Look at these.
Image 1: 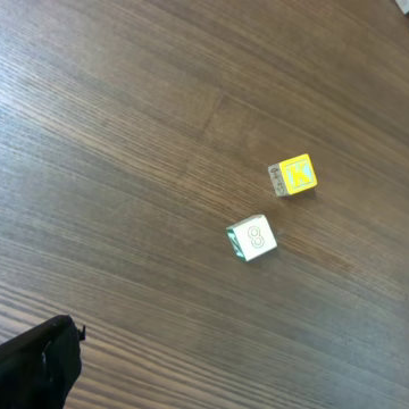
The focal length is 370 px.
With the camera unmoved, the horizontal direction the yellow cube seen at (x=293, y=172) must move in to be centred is left.
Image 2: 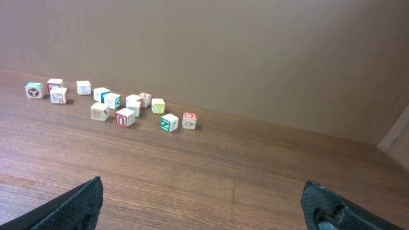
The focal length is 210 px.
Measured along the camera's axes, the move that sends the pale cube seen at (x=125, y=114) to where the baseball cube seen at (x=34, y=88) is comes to 9.2 in to the left, 2.4 in up and 1.6 in forward.
